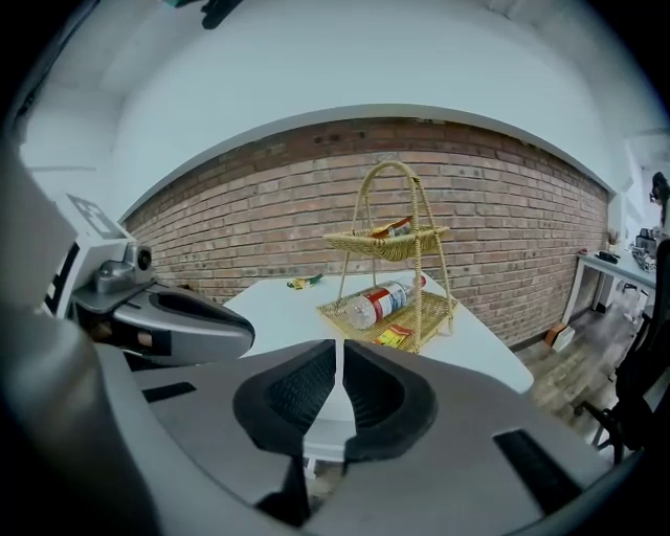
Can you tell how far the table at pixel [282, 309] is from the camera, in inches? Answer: The depth is 18.9 inches.
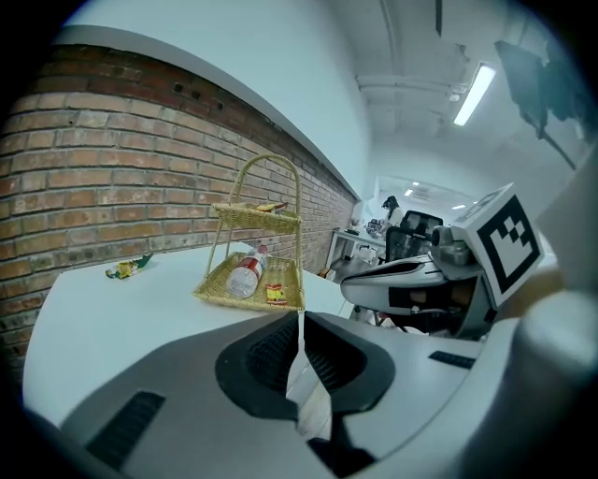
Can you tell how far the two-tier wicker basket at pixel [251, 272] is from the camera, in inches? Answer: The depth is 12.0 inches.
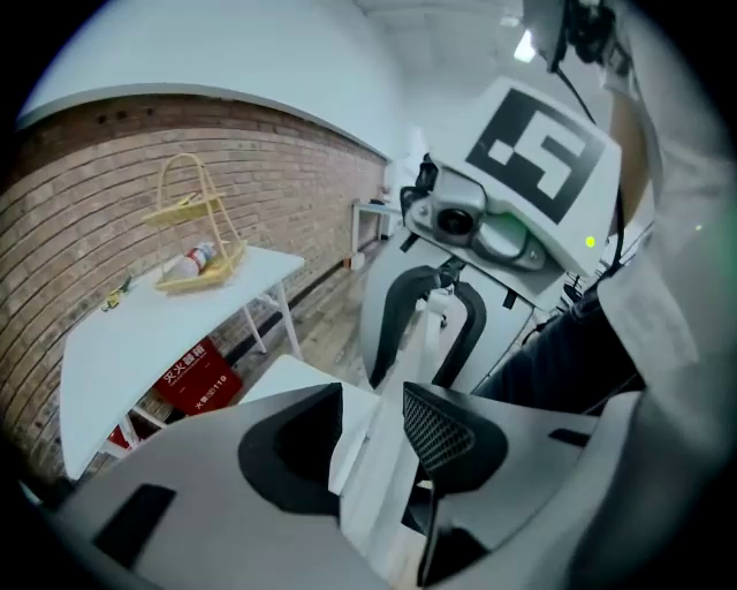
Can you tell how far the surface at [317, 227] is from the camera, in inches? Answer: The depth is 57.3 inches.
